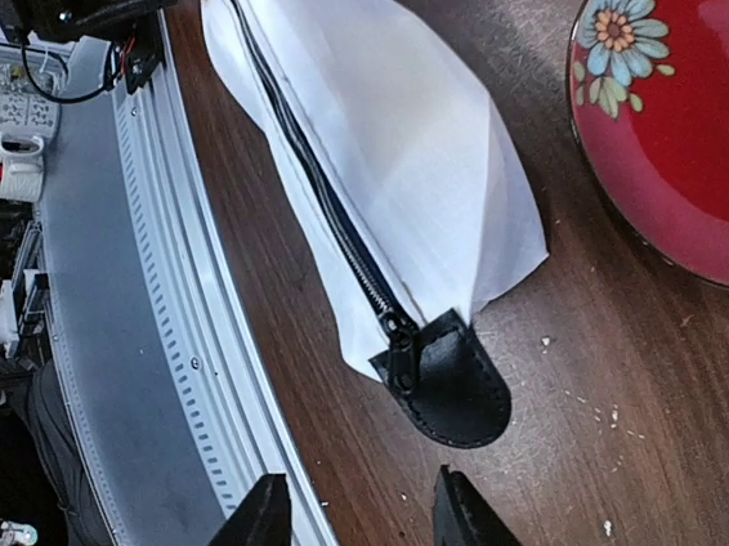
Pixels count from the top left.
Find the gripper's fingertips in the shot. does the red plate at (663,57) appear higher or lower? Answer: higher
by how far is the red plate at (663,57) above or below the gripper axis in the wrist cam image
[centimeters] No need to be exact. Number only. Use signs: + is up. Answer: 11
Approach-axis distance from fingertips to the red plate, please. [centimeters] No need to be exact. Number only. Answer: 10
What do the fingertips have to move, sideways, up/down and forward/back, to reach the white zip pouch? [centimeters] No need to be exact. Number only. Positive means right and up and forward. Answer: [1, 6, 6]
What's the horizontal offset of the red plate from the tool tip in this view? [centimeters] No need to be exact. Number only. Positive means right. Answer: 13
